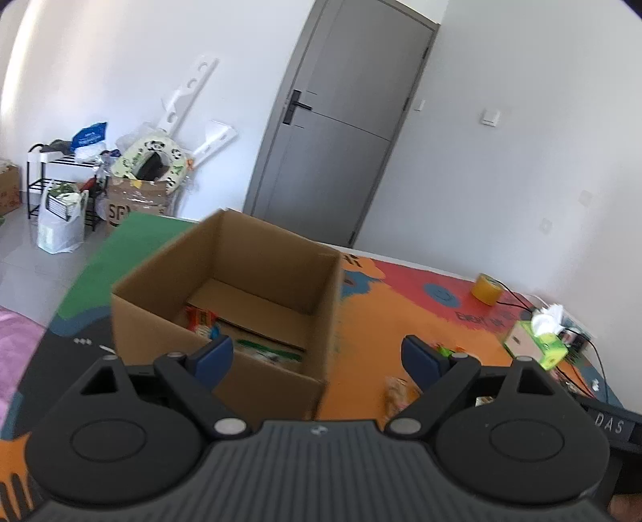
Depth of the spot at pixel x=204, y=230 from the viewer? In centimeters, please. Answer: Approximately 29.2 cm.
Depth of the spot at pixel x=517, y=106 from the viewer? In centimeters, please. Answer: Approximately 95.9 cm.
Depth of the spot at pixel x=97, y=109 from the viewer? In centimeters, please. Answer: Approximately 128.9 cm.
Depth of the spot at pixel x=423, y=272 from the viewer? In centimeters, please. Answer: Approximately 68.2 cm.
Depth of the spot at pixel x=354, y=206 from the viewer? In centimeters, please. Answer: Approximately 213.5 cm.
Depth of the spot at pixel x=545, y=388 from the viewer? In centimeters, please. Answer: Approximately 6.8 cm.
